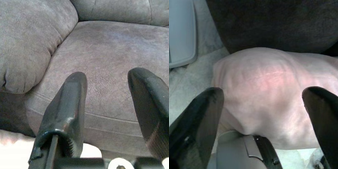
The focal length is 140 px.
est. distance the seat cushion located at x=123, y=63 to the spot at x=33, y=120 ... 259 mm
the seat cushion located at x=123, y=63 depth value ... 353 mm
lens-to-spot at x=164, y=87 distance ... 66 mm
the spot at x=164, y=93 distance to camera ... 62 mm
dist the spot at x=12, y=105 to the spot at x=164, y=93 ... 359 mm
camera range to the spot at x=33, y=120 ... 343 mm
the spot at x=12, y=105 camera range ... 351 mm
camera-to-spot at x=135, y=147 distance ... 353 mm
